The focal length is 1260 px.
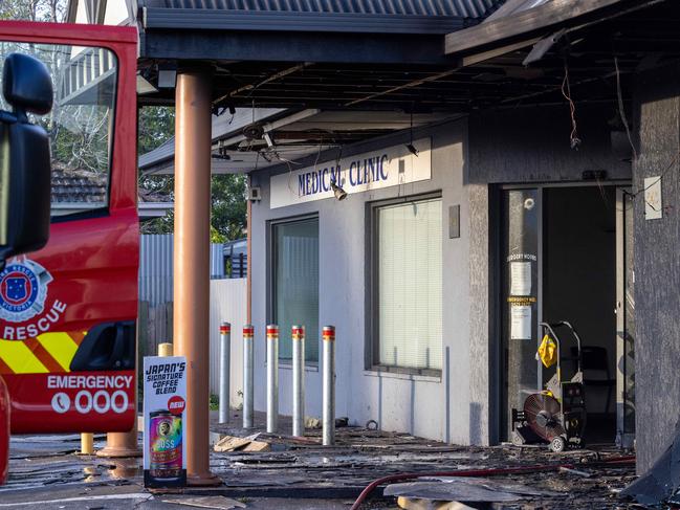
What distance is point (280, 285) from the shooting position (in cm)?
1900

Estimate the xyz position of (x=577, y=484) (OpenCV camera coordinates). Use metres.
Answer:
(1.99, 1.92, 10.53)

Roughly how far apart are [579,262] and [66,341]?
43.3 ft

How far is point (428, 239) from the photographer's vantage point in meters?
15.0

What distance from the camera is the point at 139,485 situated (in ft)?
34.8

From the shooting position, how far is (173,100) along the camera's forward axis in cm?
1277

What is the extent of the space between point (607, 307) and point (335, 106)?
21.2ft

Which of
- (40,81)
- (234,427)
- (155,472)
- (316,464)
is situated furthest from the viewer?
(234,427)

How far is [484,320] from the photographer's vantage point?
13.6 m

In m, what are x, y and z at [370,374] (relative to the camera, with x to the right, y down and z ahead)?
(0.38, 1.50, 15.83)

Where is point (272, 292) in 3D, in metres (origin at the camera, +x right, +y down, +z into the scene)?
(-1.01, 0.57, 19.03)

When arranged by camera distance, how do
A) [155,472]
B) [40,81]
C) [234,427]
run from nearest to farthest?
[40,81], [155,472], [234,427]

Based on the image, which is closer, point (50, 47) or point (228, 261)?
point (50, 47)

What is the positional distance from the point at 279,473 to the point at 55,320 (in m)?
6.28

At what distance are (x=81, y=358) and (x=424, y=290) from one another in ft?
32.7

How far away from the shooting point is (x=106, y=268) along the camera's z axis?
5.43m

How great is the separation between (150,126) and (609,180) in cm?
3316

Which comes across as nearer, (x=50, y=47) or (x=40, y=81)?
(x=40, y=81)

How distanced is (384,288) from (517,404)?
3015 millimetres

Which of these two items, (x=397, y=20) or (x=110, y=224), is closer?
(x=110, y=224)

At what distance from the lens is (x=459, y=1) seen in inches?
446

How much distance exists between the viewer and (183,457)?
10266 millimetres

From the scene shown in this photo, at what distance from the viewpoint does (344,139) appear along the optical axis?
16156 millimetres
